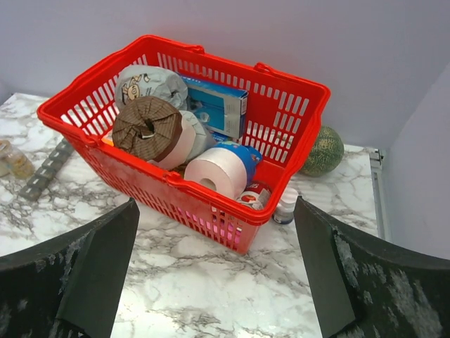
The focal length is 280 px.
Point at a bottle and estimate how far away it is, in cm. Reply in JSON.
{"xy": [283, 215], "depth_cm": 57.6}
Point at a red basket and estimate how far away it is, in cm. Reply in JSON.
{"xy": [286, 103], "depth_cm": 57.0}
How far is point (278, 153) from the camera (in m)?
0.693
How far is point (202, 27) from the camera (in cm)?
60.2
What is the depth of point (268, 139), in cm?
69.2
